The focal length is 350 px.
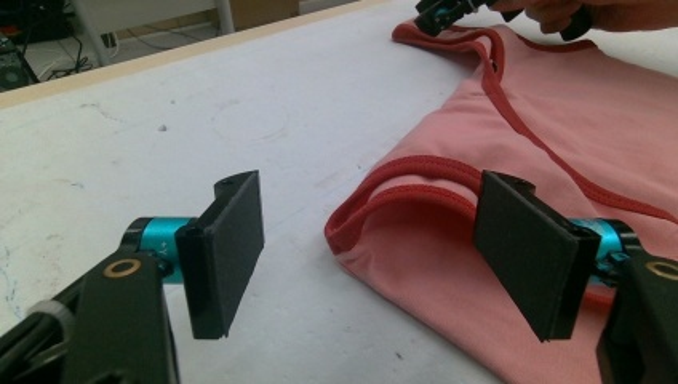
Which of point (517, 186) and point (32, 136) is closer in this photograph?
point (517, 186)

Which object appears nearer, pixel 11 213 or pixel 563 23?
pixel 11 213

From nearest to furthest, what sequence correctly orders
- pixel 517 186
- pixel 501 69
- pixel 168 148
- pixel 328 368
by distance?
1. pixel 517 186
2. pixel 328 368
3. pixel 168 148
4. pixel 501 69

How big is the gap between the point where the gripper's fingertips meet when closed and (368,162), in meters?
0.088

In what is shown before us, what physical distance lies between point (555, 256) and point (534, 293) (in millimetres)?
12

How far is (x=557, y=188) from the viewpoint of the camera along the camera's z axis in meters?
0.145

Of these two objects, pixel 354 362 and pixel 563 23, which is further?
pixel 563 23

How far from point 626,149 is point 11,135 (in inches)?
14.67

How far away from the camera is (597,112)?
239 millimetres

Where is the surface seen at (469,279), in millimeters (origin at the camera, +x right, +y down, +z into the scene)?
(52, 35, 139)

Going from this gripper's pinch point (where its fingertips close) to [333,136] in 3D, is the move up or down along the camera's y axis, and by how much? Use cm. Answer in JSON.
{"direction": "up", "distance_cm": 3.6}

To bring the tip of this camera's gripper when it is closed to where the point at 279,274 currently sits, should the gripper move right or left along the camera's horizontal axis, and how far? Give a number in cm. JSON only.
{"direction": "left", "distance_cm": 3.5}

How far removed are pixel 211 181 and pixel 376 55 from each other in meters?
0.199

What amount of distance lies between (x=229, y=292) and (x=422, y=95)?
0.719 ft

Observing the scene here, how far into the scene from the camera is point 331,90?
25.9cm

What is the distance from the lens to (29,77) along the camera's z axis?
1.157 metres

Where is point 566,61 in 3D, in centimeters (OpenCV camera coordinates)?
(19.6, -11.3, 29.7)

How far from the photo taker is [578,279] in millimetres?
69

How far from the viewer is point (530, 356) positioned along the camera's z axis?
121mm

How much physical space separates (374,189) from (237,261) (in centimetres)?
6.9

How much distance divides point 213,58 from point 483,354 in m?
0.293

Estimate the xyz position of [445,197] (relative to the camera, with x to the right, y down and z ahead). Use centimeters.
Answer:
(3.5, 0.2, 11.6)

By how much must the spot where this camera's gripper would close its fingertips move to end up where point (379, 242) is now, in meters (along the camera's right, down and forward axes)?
(0.007, 0.018, 0.029)

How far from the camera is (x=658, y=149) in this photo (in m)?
0.208

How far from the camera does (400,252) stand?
0.462 feet

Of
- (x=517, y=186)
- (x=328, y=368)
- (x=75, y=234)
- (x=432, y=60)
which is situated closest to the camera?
(x=517, y=186)

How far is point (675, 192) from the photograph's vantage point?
0.178m
